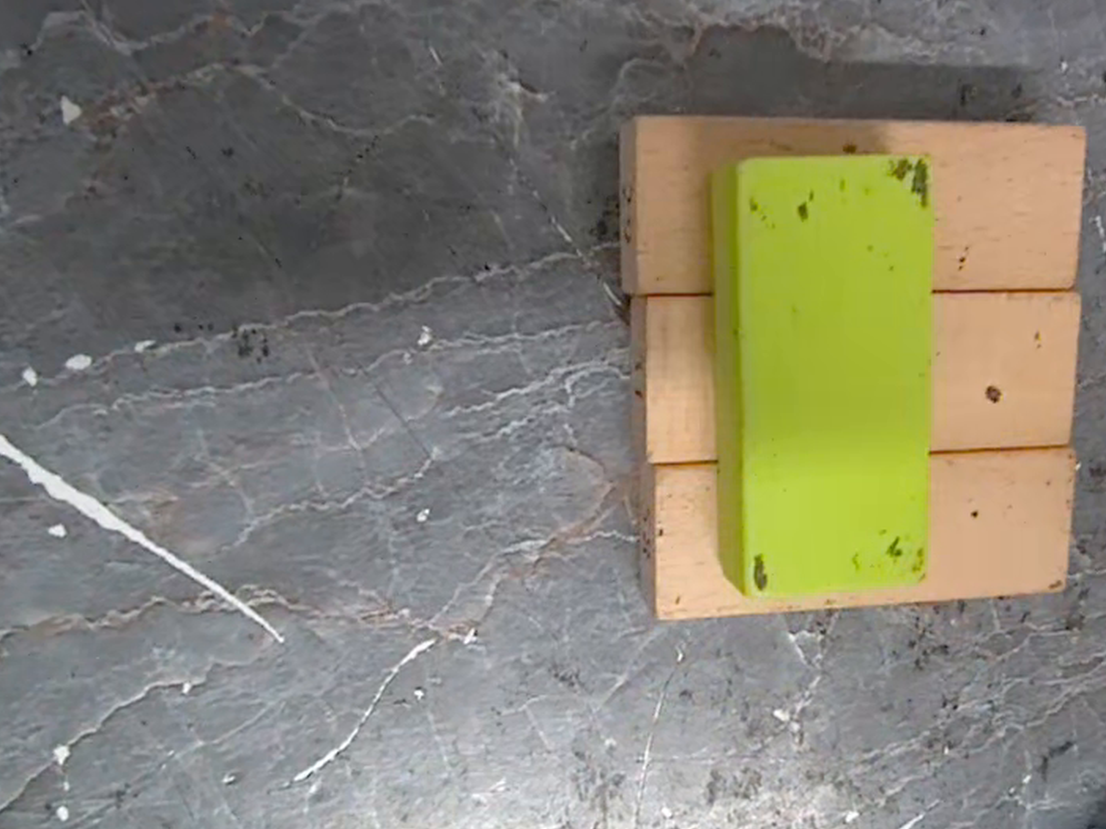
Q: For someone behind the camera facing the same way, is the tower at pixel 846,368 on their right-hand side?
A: Yes.
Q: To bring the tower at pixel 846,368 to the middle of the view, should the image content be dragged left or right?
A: Left.
